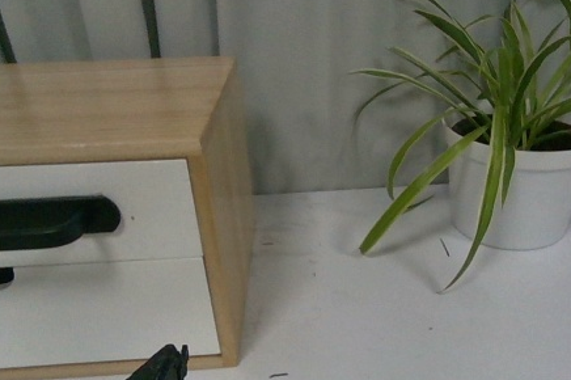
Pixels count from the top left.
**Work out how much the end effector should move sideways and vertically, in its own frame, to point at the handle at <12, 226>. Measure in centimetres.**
Left: 22.1 cm and down: 10.0 cm

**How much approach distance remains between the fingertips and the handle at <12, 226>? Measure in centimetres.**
Roughly 22.3 cm

